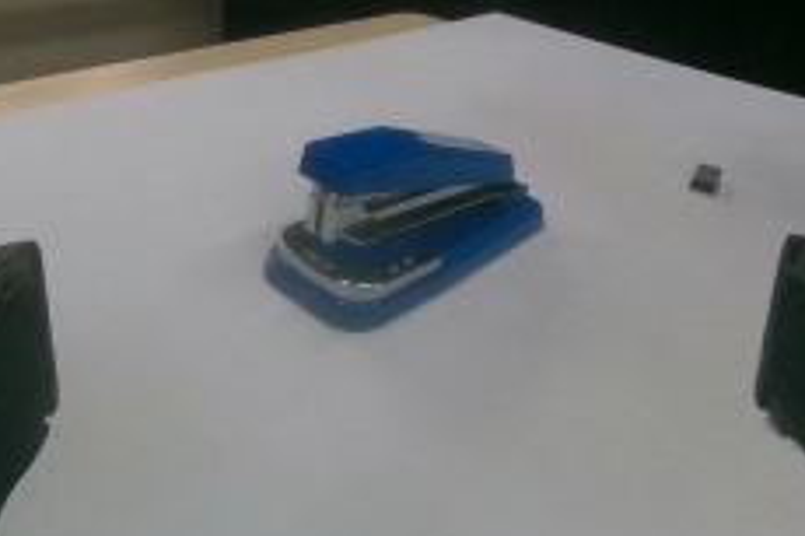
the stapler seen at <418, 201> how wide
(in millimetres) No need to be exact.
A grasp on the stapler seen at <418, 201> requires a jaw opening of about 71 mm.
Need the stapler seen at <418, 201>'s length. (in millimetres) No need to be exact.
The true length of the stapler seen at <418, 201>, not its pixel size, is 108 mm.
How far away does the stapler seen at <418, 201> sit from the point where this was shot, in millimetres? No need to be exact.
From the viewpoint of this photo, the stapler seen at <418, 201> is 306 mm away.
